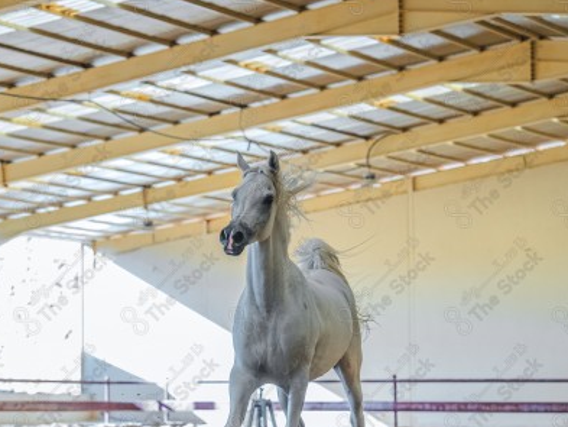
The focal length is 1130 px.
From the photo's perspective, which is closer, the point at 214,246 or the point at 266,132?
the point at 266,132

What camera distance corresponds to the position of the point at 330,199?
33.6 meters

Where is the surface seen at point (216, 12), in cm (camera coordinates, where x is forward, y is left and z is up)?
(1836, 110, 326)

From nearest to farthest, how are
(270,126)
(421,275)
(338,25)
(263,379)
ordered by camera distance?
(263,379), (338,25), (270,126), (421,275)

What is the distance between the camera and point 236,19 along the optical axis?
1873cm

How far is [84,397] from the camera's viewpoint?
36304mm

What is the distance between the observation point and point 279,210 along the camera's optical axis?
8.13 m

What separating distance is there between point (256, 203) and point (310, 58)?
14212mm

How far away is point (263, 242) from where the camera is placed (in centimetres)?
790

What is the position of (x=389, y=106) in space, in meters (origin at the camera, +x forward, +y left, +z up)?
(25.42, -2.35, 2.39)

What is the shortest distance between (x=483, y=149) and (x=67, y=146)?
11220mm

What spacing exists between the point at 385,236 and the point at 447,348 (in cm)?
366

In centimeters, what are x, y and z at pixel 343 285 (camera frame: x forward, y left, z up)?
(1022, -54, -65)

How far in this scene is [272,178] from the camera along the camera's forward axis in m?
8.02

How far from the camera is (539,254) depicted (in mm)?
29412

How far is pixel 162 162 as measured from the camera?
28647 millimetres

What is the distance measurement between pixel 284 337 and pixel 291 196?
1.09 metres

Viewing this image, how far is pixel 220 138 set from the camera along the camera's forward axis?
25357 millimetres

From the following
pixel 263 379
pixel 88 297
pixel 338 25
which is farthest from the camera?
pixel 88 297

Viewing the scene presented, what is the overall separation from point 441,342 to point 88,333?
12.5 metres

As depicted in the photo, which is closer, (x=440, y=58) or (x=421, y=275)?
(x=440, y=58)

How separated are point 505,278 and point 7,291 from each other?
1542 centimetres

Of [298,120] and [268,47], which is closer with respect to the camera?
[268,47]
